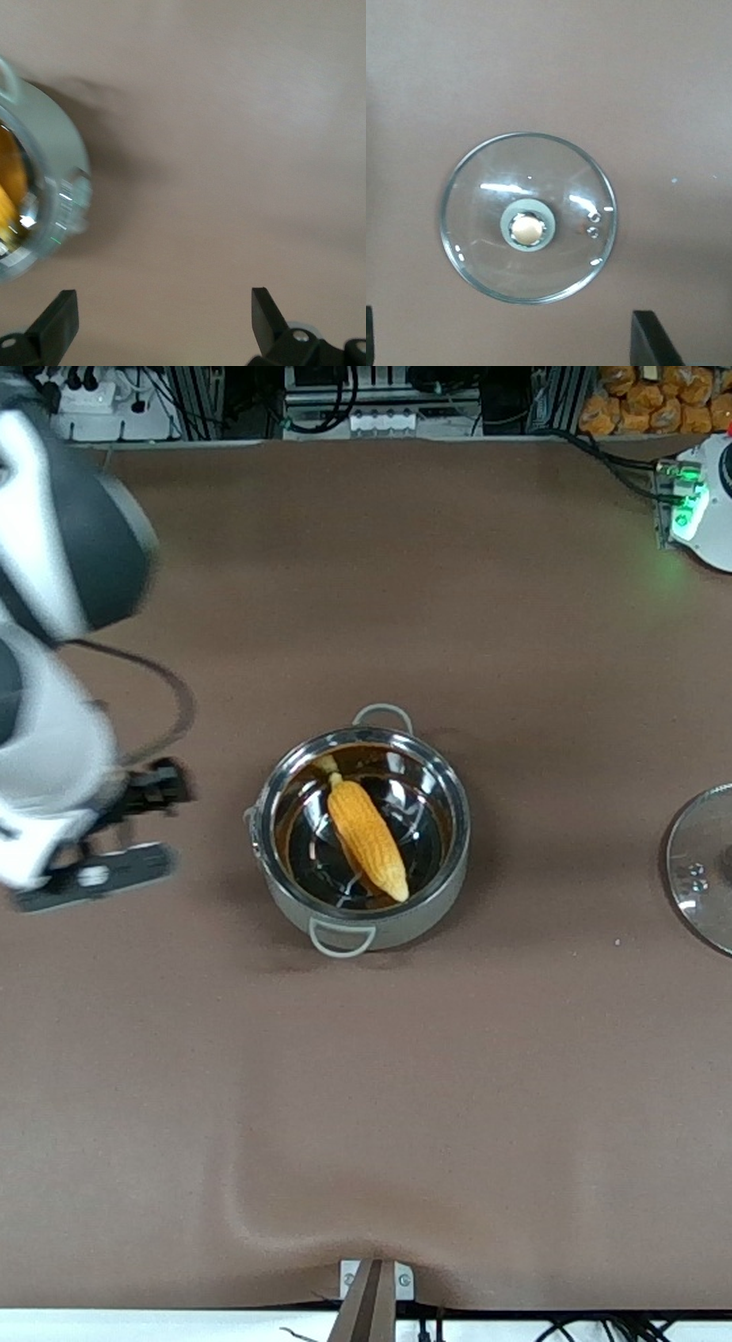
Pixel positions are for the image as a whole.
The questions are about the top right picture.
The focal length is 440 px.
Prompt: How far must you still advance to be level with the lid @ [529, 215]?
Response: About 389 millimetres.

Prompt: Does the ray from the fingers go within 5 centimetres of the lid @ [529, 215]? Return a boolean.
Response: True

